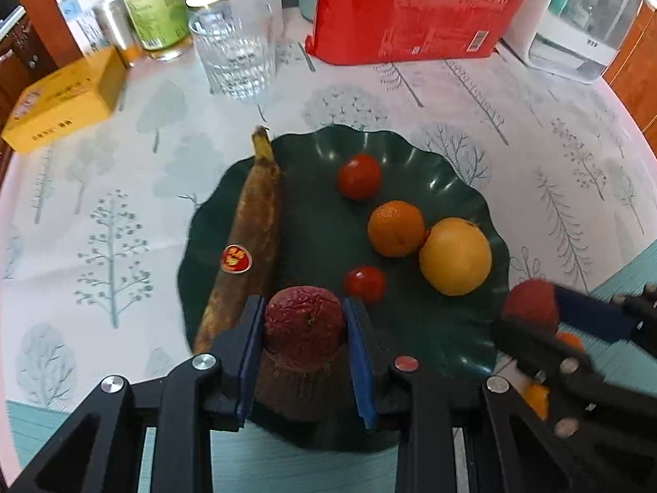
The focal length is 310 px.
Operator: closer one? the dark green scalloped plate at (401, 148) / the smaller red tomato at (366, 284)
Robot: smaller red tomato
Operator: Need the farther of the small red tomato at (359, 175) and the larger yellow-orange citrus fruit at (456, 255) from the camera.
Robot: small red tomato
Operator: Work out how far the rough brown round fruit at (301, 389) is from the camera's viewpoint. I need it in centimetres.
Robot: 13.9
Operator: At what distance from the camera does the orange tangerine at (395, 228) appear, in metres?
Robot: 0.194
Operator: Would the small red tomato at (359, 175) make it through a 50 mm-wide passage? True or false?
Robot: true
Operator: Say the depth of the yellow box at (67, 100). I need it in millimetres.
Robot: 257
